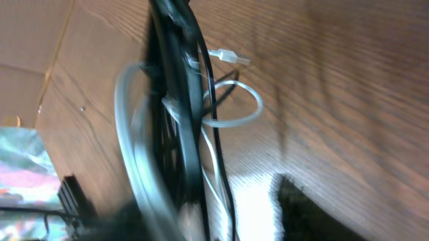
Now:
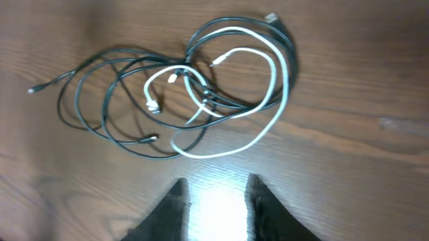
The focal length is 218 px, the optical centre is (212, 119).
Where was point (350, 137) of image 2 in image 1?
out of view
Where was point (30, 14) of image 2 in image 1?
out of view
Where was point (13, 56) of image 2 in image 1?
[134, 18]
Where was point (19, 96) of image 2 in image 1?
[128, 61]
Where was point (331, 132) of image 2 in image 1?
out of view
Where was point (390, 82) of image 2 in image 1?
out of view
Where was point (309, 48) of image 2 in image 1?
out of view
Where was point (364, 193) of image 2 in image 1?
out of view
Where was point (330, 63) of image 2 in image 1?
out of view
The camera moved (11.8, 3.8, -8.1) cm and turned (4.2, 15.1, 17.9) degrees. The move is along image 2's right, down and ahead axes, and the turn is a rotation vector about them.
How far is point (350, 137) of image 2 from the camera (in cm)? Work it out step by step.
In image 1: out of view, so can't triangulate
Estimated depth ≈ 25.5 cm
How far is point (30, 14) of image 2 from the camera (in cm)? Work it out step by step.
In image 1: out of view, so can't triangulate
Estimated depth ≈ 47.1 cm
